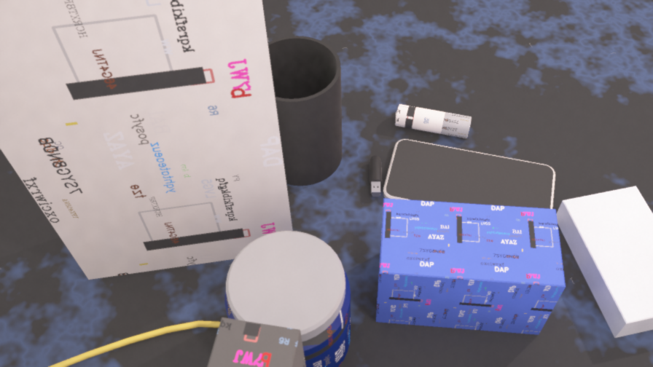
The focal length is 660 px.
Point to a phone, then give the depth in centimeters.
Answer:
[466,177], 60.1 centimeters

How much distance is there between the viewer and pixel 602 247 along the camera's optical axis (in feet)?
1.741

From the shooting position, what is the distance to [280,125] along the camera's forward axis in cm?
54.6

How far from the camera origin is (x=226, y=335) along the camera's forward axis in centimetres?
33.1

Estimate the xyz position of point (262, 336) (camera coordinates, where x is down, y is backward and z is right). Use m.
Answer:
(0.076, -0.330, -0.032)

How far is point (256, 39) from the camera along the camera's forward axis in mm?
377

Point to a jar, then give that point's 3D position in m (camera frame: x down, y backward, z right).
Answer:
(294,293), at (0.073, -0.440, -0.022)

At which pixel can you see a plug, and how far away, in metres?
(375, 175), 0.600 metres

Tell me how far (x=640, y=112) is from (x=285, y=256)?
407 millimetres

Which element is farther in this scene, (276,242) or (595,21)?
(595,21)

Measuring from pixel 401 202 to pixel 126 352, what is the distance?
0.245m

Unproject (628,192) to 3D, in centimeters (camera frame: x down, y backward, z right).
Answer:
(0.8, -56.2, 25.6)

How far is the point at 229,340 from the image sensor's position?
329 millimetres

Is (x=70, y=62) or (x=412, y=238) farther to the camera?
(x=412, y=238)

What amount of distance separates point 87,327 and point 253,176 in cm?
19.3

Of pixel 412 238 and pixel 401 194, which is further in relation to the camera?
pixel 401 194

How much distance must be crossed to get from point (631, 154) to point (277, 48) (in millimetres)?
343

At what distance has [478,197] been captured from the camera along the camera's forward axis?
0.587 metres

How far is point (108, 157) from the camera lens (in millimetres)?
439

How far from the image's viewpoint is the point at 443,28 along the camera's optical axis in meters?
0.732

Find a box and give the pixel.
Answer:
(614,254)
